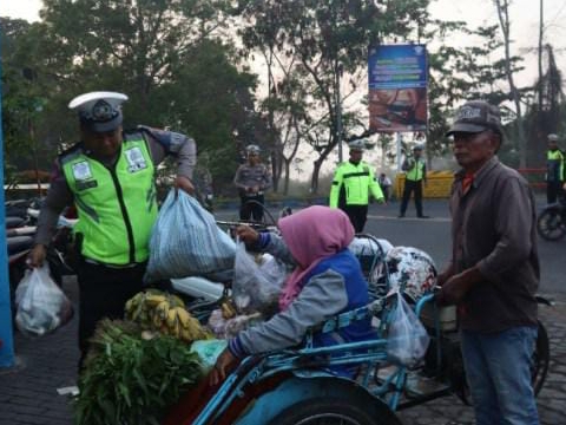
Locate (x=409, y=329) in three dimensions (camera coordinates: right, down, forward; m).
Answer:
(0.53, 0.49, 3.19)

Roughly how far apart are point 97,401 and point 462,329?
1564 millimetres

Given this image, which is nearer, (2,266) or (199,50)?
(2,266)

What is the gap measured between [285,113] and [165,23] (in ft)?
21.6

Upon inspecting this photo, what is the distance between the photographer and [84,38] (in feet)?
101

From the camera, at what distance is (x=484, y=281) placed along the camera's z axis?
3071 mm

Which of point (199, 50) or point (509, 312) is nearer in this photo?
point (509, 312)

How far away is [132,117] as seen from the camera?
104ft

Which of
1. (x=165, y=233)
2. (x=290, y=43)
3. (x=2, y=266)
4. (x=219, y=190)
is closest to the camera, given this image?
(x=165, y=233)

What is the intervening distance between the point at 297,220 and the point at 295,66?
29.6m

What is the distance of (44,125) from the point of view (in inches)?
1239

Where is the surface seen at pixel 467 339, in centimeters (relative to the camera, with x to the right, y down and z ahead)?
(80, 55, 331)

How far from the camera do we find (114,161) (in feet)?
12.4

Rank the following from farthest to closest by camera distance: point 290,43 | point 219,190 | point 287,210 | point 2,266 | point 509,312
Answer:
point 219,190 > point 290,43 > point 287,210 > point 2,266 > point 509,312

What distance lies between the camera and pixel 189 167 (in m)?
4.07

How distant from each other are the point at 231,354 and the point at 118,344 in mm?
473

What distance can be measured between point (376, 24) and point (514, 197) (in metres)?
26.5

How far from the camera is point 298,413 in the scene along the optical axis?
2941 mm

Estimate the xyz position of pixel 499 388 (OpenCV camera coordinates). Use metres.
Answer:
(0.88, 0.72, 3.10)

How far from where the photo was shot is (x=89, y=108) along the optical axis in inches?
143

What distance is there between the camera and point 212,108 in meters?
32.7

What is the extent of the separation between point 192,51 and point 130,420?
1189 inches

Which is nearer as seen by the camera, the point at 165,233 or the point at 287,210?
the point at 165,233
